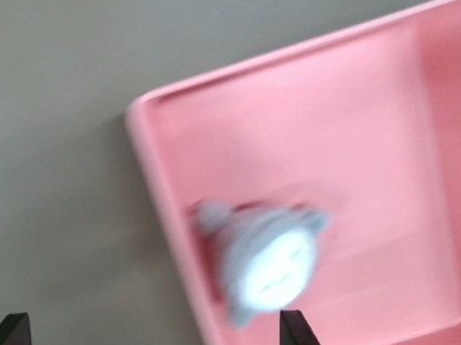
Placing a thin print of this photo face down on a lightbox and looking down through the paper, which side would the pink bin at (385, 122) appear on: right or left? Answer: left
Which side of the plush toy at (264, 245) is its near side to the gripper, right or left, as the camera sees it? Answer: left
